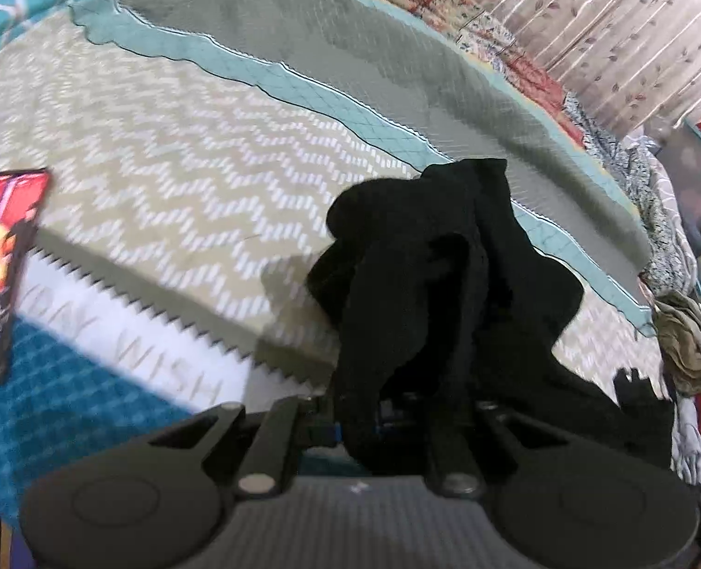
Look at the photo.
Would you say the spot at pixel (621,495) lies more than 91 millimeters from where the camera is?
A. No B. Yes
A
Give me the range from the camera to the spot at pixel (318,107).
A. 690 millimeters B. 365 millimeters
B
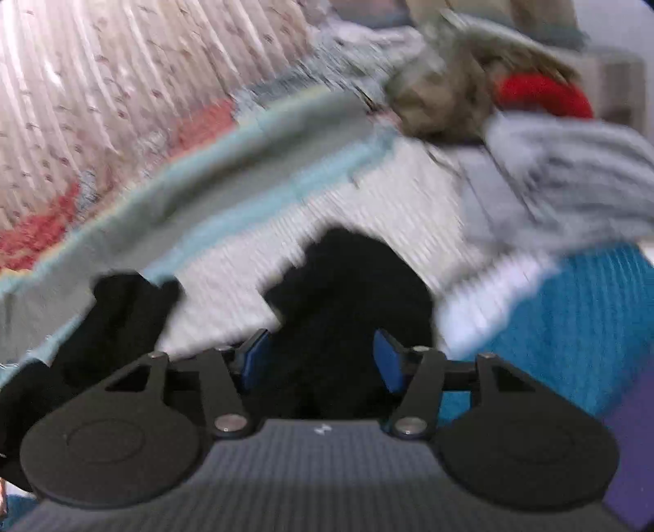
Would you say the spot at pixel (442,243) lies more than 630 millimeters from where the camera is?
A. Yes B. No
B
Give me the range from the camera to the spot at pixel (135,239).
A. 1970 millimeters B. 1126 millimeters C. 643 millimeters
C
